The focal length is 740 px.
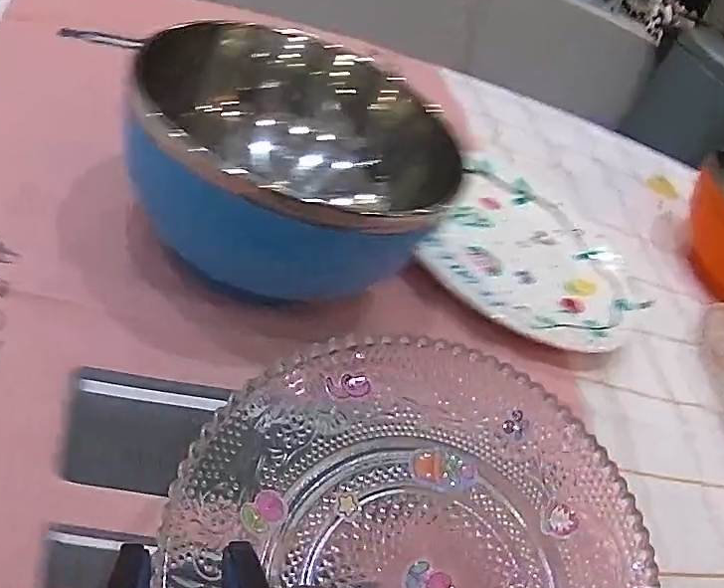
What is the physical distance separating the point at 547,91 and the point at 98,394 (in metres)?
1.64

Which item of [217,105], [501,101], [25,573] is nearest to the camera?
[25,573]

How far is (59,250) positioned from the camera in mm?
259

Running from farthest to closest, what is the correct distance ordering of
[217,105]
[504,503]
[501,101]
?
[501,101] → [217,105] → [504,503]

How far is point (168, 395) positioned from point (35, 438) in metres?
0.05

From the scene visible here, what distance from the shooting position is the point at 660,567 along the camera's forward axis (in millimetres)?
269

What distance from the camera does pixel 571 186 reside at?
47.7 centimetres

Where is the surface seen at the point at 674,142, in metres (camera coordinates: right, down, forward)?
(0.741, -0.360, 1.607)

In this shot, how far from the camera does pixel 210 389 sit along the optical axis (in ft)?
0.79

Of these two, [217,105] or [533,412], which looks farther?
[217,105]

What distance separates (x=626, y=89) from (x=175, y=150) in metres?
1.72

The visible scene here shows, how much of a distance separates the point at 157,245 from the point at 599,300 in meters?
0.22

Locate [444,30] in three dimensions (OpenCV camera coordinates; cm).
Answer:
(19.7, -57.1, 154.9)

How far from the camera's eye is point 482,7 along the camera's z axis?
59.91 inches

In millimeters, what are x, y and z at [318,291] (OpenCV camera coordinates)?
(-15, -1, 258)

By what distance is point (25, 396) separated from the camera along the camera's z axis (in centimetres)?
20.9

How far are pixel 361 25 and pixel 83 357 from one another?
141.2cm

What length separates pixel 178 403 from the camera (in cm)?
23.1

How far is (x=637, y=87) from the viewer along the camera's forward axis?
170.2 centimetres

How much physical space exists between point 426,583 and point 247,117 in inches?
7.28

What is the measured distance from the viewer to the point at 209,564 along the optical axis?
159 mm

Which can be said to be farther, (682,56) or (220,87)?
(682,56)

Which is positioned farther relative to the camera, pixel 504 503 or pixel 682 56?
pixel 682 56
